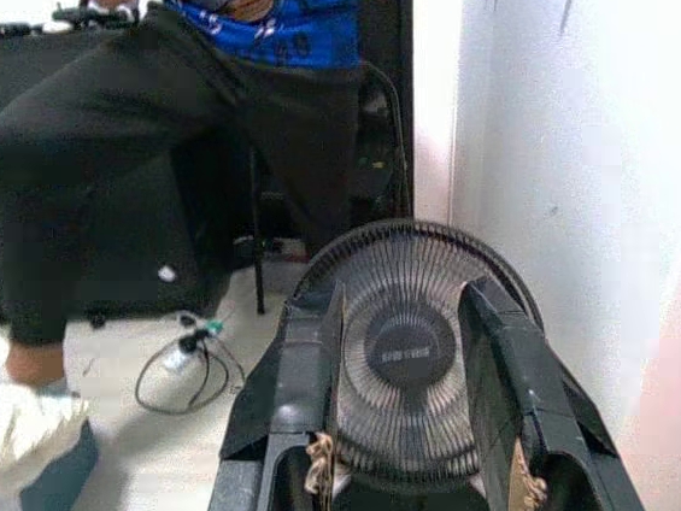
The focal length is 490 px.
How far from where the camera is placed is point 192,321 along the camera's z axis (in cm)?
139.9

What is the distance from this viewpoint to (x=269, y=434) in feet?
0.21

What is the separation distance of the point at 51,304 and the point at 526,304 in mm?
667

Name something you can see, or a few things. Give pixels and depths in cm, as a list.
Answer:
- fan (411,351): 61.4 cm

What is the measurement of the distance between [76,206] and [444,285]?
1.664 feet

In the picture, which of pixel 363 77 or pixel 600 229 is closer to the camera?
pixel 600 229

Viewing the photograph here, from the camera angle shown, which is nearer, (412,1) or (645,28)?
(645,28)

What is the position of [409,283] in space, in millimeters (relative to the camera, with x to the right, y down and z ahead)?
(87, 35, 623)

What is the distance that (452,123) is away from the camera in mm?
1436

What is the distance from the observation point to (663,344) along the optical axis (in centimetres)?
48.0

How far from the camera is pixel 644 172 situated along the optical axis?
1.592 ft

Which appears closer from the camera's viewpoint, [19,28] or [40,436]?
[40,436]

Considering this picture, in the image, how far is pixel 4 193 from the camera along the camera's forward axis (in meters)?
0.64

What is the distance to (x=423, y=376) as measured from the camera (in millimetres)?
620

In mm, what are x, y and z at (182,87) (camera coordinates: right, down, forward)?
(-236, -252, 730)

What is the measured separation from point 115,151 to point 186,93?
5.50 inches

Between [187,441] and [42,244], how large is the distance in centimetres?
59.6

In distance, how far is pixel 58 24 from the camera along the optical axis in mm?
1110
